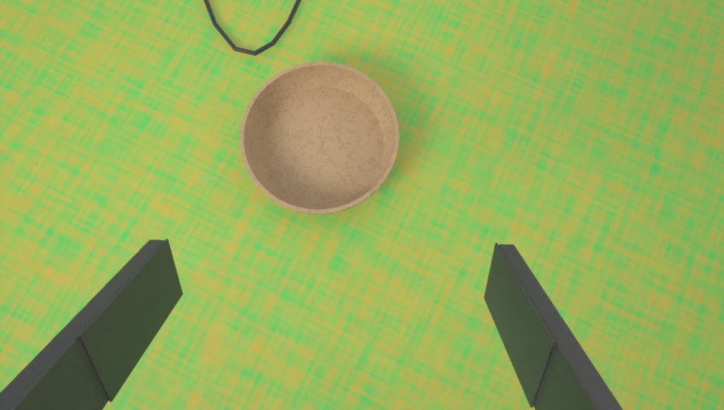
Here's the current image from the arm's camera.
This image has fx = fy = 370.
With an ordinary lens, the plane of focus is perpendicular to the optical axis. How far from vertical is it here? 80°
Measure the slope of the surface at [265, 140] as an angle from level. 1°
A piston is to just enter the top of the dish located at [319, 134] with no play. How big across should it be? 9 centimeters
